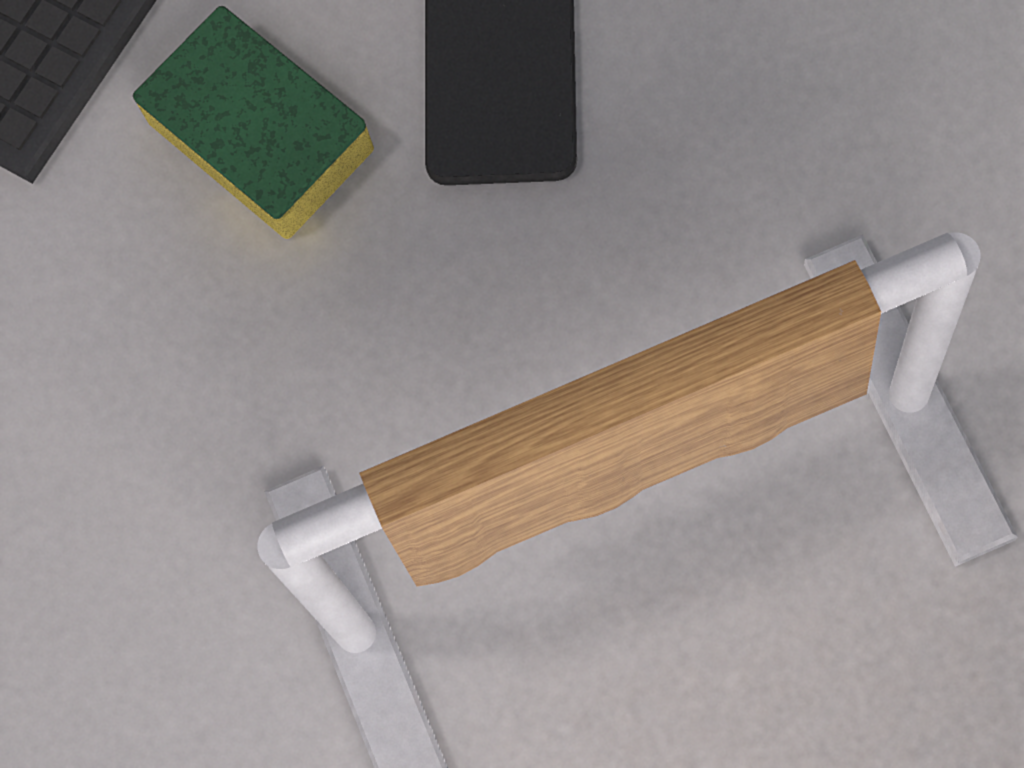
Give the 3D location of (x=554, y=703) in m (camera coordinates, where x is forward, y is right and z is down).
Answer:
(0.968, 0.019, 0.145)

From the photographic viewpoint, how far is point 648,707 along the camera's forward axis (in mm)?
964

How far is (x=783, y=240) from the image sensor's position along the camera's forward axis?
3.358 ft

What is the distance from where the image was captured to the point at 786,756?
3.125 ft

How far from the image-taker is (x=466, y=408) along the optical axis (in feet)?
3.320

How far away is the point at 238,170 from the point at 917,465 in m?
0.348

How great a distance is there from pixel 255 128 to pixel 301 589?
284mm

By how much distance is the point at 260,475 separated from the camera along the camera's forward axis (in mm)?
1010

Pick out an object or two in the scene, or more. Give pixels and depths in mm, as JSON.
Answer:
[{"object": "sponge", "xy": [254, 121], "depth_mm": 1027}]

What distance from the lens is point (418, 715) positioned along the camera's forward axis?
0.959 meters

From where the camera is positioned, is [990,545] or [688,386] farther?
[990,545]

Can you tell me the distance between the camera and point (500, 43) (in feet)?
3.467

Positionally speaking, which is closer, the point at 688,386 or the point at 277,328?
the point at 688,386

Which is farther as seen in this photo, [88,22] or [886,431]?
[88,22]

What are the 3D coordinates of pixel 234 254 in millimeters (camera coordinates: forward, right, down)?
(1044, -136, -63)

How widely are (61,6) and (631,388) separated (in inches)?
17.19

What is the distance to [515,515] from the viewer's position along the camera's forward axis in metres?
0.842

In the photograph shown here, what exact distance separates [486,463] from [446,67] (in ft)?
1.065
